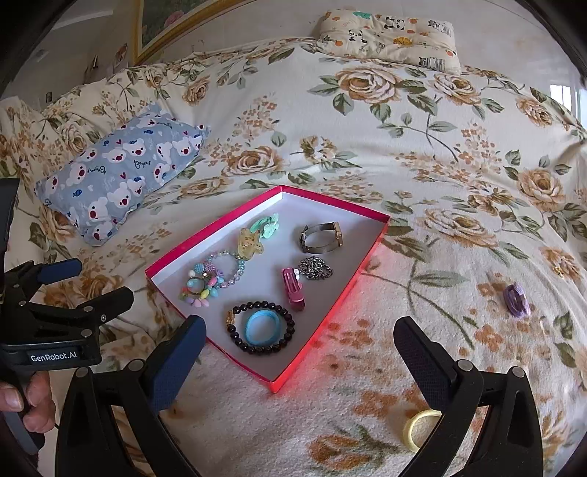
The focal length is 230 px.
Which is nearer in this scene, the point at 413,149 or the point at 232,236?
the point at 232,236

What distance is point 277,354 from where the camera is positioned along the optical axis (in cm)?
18.1

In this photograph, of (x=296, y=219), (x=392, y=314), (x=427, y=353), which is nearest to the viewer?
(x=427, y=353)

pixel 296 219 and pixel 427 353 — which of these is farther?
pixel 296 219

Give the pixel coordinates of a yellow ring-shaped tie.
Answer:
(418,427)

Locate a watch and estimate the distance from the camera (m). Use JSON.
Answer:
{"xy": [323, 236], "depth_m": 0.312}

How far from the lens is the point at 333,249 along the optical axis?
292 mm

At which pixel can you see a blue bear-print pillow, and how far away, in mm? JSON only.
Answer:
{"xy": [121, 165], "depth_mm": 428}

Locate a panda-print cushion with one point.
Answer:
[388,37]

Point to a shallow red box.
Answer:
[368,251]

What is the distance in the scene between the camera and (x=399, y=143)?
47.5cm

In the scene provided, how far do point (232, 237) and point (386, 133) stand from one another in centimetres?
45.2

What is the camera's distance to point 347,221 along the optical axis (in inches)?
13.59

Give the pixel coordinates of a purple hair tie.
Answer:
[517,300]

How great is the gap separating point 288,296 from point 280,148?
1.537 ft

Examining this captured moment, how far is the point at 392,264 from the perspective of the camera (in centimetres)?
26.8

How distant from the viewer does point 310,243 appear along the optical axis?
12.07 inches

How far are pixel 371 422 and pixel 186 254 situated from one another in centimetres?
27.9

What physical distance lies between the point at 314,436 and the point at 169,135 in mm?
780

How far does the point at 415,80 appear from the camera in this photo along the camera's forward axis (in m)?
0.401

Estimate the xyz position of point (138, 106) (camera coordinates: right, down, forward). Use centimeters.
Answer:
(-59.5, -54.0, 55.0)

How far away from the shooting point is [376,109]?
1.524ft

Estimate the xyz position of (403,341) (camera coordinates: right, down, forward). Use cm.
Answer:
(5.0, 4.3, 9.3)
